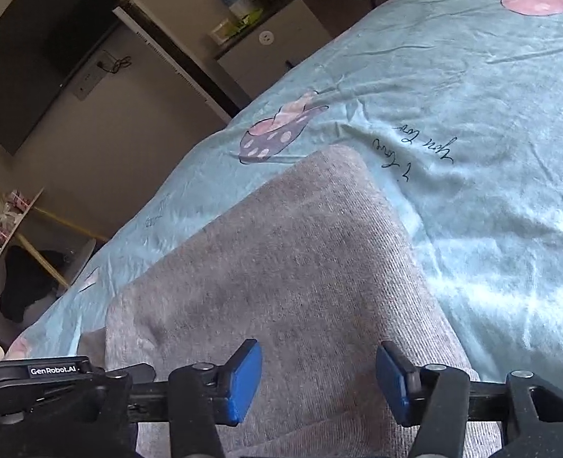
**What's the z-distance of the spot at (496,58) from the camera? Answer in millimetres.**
About 284 millimetres.

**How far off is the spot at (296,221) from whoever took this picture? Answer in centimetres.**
About 25.1 centimetres.

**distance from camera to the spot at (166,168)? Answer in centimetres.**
About 196.7 centimetres.

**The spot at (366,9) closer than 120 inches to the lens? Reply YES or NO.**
YES.

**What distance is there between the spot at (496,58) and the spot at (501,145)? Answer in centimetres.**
About 11.5 centimetres.

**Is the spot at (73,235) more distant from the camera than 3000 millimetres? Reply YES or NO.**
NO.

